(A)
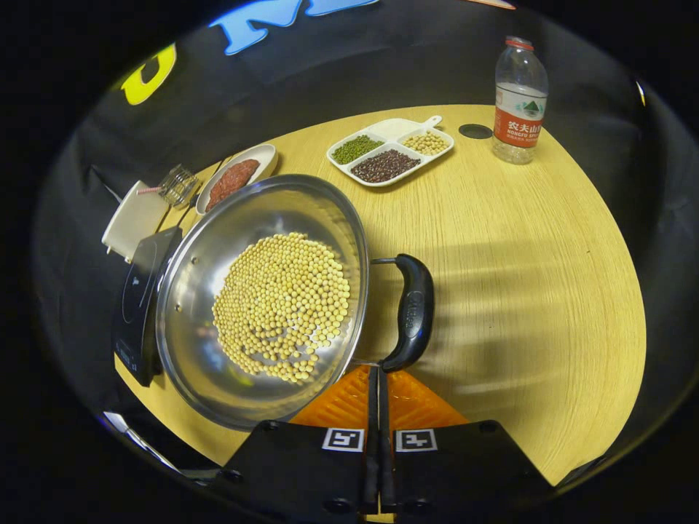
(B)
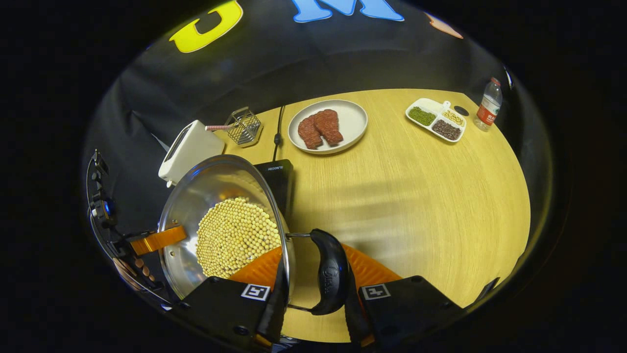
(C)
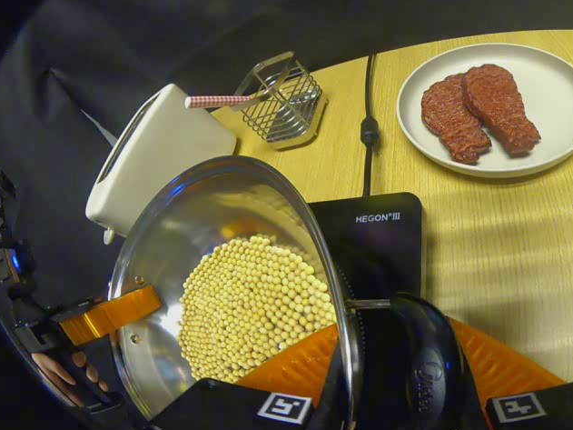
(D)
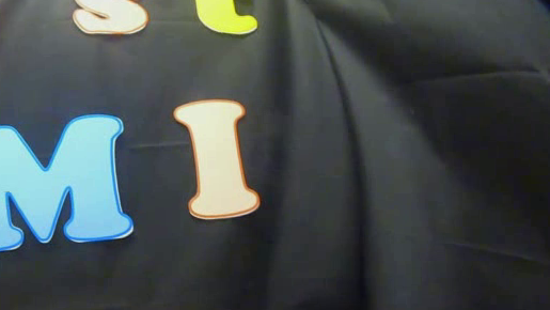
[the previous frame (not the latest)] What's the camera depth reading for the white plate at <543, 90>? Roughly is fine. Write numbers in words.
nineteen centimetres
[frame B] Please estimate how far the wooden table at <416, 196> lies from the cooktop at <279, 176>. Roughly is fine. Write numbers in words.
twenty-six centimetres
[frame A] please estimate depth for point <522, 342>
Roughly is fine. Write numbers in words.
fourteen centimetres
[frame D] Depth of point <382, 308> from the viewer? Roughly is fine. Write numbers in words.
seventy-four centimetres
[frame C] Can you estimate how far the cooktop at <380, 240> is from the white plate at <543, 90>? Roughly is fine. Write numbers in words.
twenty-five centimetres
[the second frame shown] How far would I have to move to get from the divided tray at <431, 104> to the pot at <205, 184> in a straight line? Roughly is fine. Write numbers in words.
sixty centimetres
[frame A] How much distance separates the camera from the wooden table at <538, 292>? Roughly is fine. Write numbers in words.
sixteen centimetres
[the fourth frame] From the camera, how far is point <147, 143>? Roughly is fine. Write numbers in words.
seventy-four centimetres
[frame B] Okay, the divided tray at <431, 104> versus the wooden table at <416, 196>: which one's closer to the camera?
the wooden table
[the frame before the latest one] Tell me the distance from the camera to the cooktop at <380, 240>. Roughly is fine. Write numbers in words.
nineteen centimetres
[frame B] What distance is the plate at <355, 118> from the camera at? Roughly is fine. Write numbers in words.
thirty-eight centimetres
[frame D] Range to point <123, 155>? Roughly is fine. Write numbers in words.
seventy centimetres
